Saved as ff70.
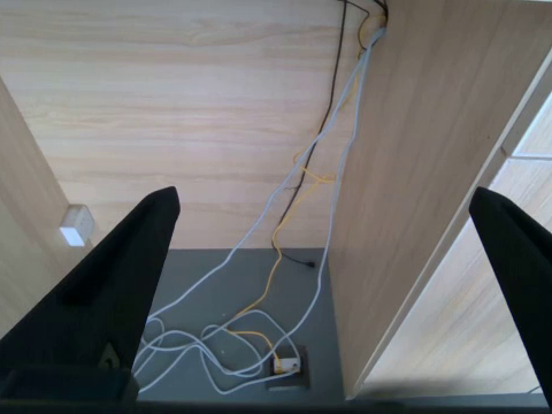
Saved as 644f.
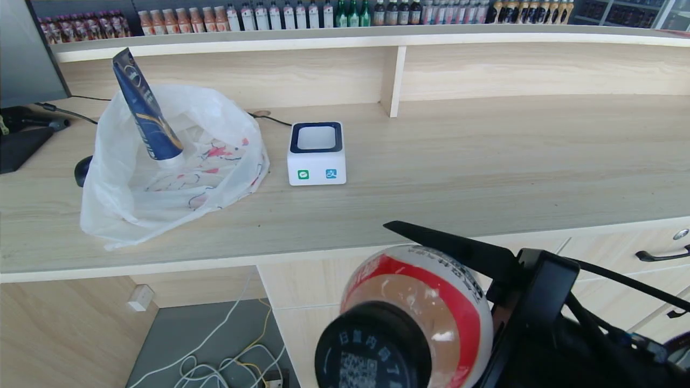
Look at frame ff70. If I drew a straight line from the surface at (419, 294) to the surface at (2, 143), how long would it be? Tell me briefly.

Approximately 81.7 centimeters.

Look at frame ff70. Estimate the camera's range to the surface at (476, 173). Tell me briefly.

Approximately 38.5 centimeters.

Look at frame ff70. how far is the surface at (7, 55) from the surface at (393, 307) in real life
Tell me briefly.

Looks like 83.4 centimeters.

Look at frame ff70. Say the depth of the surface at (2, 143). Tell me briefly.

Somewhere near 79.5 centimeters.

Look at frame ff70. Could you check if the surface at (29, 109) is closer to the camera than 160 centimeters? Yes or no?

yes

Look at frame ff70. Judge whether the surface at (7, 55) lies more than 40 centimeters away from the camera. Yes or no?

yes

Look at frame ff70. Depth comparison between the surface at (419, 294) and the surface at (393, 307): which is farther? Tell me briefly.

The surface at (393, 307) is farther.

